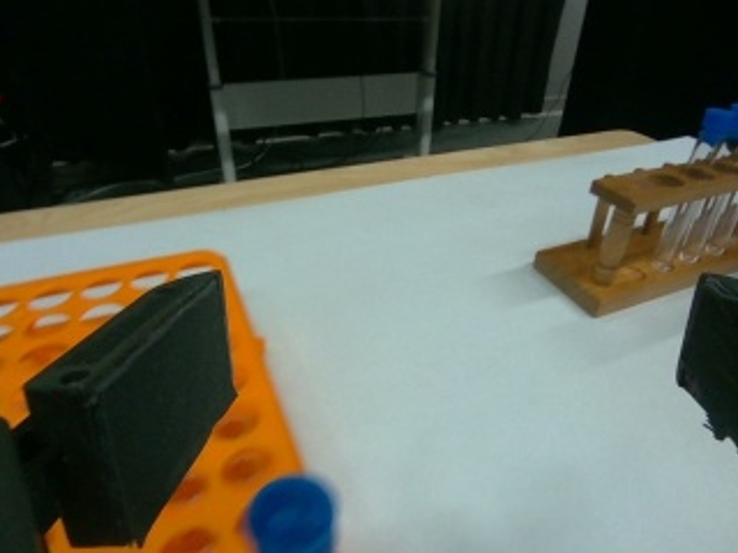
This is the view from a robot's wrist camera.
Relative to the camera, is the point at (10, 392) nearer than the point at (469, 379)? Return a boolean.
true
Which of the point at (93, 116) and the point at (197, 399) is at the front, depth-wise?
Of the point at (93, 116) and the point at (197, 399), nearest the camera position is the point at (197, 399).
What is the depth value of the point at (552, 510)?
Along the camera's viewing axis, the point at (552, 510) is 21.3 cm out.
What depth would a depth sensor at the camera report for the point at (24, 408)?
The point at (24, 408) lies at roughly 20.0 cm from the camera.
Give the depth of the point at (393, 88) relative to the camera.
Relative to the camera, the point at (393, 88) sits at a depth of 187.0 cm.
